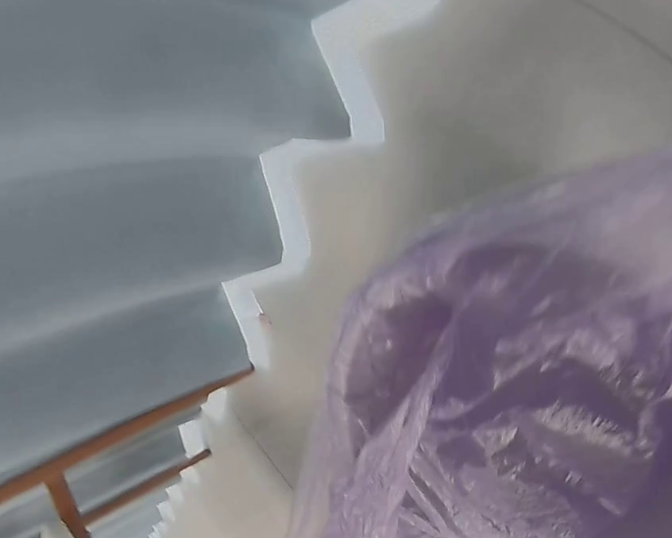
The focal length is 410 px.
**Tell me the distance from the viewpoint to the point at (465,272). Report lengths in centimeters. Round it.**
20

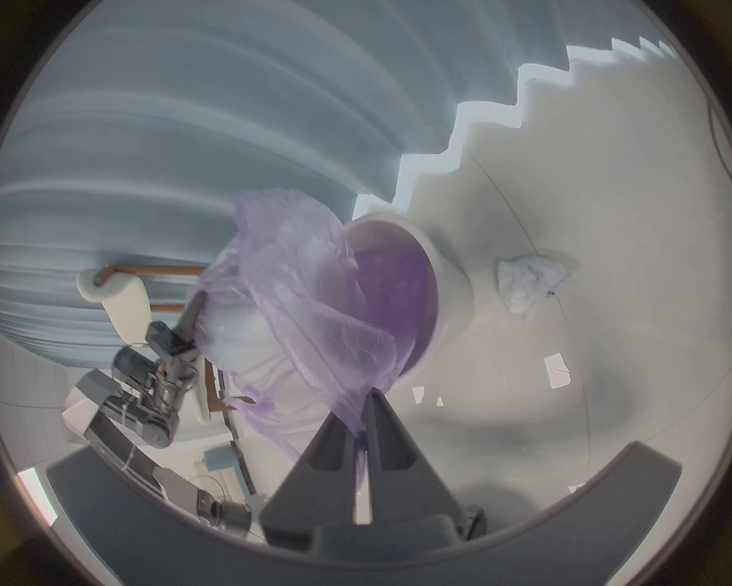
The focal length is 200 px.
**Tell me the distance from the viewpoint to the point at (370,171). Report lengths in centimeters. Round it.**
39

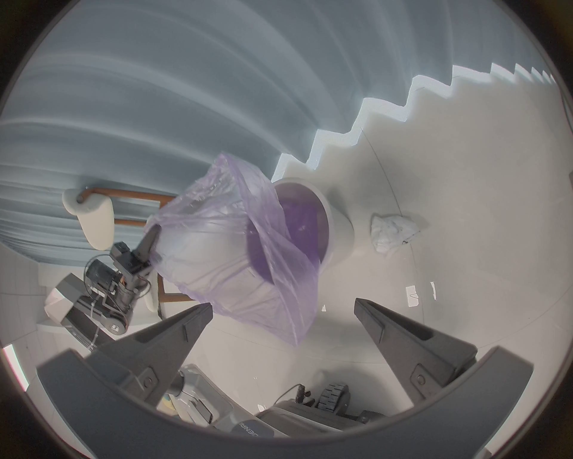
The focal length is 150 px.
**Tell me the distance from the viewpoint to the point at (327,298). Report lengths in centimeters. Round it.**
47

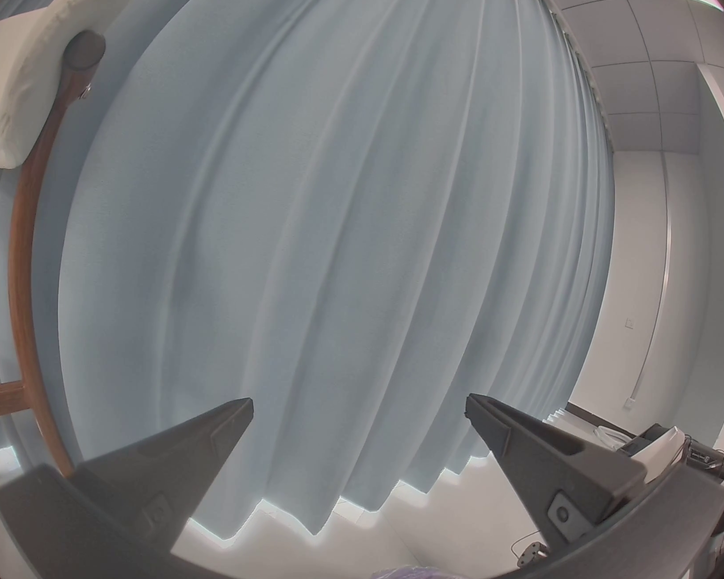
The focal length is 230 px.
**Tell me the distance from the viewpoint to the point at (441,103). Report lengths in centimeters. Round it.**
31

